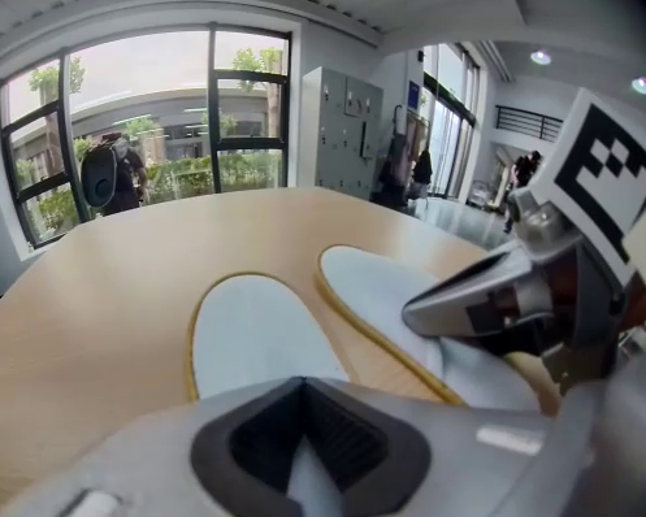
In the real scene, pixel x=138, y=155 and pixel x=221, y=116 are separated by ninety-nine centimetres, point to point.
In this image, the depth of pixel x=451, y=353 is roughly fourteen centimetres.
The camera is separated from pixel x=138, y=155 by one hundred fifteen centimetres.
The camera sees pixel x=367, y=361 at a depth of thirteen centimetres.
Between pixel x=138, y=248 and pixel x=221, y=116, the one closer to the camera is pixel x=138, y=248.
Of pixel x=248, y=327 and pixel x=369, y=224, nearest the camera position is pixel x=248, y=327.
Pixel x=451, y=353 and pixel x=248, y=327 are seventeen centimetres apart.
